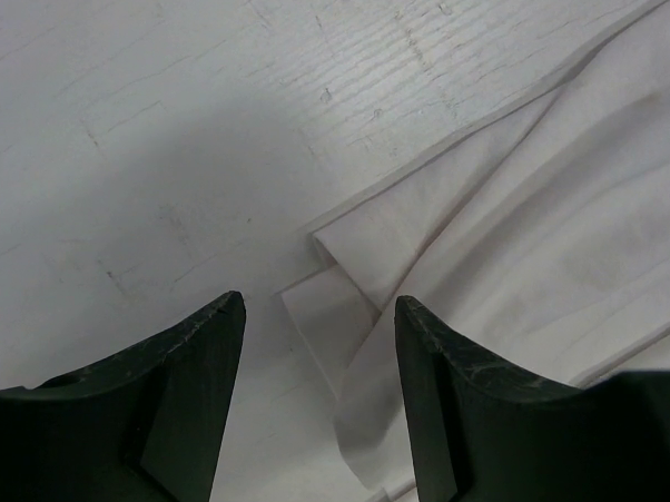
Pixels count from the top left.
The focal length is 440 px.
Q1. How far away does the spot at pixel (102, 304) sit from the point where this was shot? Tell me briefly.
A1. Maybe 6.4 inches.

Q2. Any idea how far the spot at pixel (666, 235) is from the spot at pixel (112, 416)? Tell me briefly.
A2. I get 8.3 inches.

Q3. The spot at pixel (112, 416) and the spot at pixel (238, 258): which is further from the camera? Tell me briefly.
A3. That's the spot at pixel (238, 258).

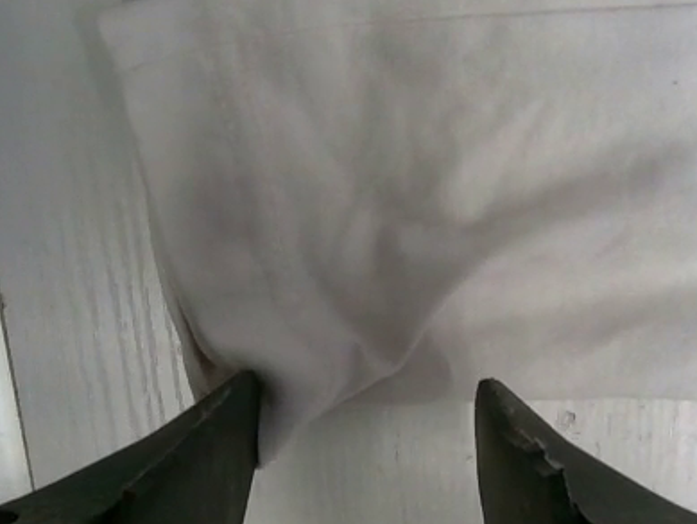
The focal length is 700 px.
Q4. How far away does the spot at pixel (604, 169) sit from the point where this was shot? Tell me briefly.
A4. Maybe 6.1 inches.

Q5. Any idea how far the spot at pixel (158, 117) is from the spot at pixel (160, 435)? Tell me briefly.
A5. I get 3.1 inches.

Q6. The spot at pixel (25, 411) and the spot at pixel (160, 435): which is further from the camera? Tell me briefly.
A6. That's the spot at pixel (25, 411).

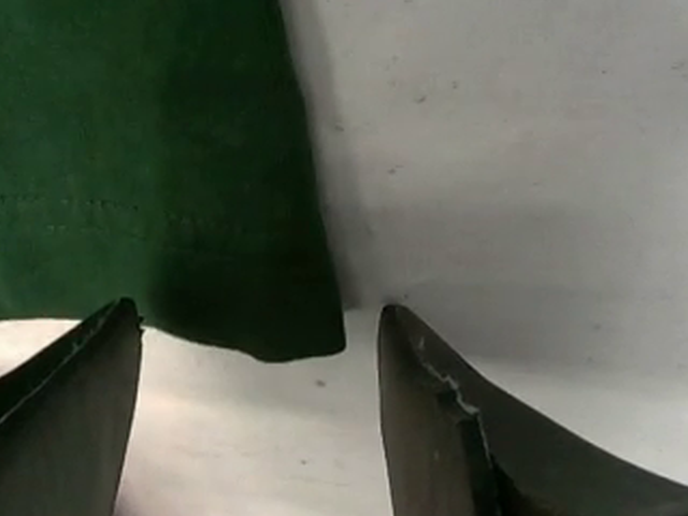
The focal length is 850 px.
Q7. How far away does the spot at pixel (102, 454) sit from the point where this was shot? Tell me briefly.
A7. Maybe 4.7 inches.

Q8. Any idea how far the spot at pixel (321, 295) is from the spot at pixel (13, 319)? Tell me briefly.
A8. I get 2.6 inches.

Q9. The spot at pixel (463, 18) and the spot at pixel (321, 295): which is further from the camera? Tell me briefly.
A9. That's the spot at pixel (321, 295).

